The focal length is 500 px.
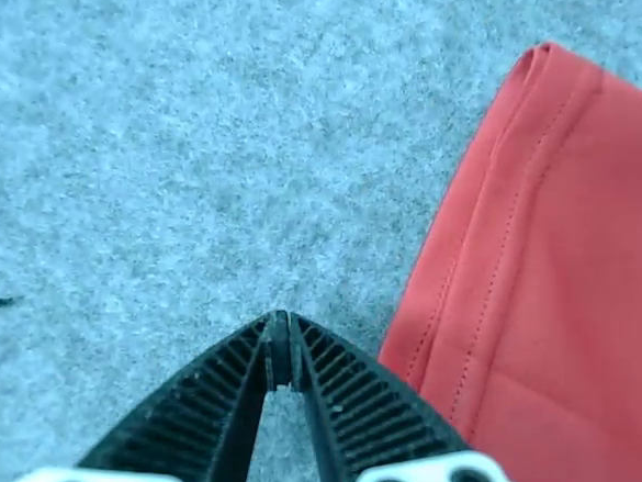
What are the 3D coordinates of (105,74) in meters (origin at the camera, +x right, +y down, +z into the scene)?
(-0.066, -0.051, 0.153)

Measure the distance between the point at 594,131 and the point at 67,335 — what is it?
16.2 centimetres

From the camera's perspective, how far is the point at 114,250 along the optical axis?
0.147 meters

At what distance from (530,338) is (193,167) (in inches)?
4.27

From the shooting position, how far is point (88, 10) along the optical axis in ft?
0.511

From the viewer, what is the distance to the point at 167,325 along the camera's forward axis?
14.5 centimetres

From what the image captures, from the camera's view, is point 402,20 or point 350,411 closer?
point 350,411

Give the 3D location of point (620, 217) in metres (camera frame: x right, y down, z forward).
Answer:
(0.084, -0.006, 0.144)

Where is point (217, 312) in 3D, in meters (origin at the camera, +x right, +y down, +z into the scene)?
(-0.030, 0.021, 0.146)

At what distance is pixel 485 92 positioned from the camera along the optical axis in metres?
0.157

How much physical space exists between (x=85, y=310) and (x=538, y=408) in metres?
0.131

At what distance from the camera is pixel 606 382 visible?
139 mm

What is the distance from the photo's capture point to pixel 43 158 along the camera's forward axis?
0.491ft

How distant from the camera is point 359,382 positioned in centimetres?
9.9

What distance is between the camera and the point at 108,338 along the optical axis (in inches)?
5.66

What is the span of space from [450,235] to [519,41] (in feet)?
0.223

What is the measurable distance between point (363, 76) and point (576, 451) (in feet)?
0.404

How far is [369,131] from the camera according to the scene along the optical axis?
0.505ft

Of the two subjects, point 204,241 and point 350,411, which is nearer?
point 350,411

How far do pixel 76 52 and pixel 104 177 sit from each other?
41 millimetres
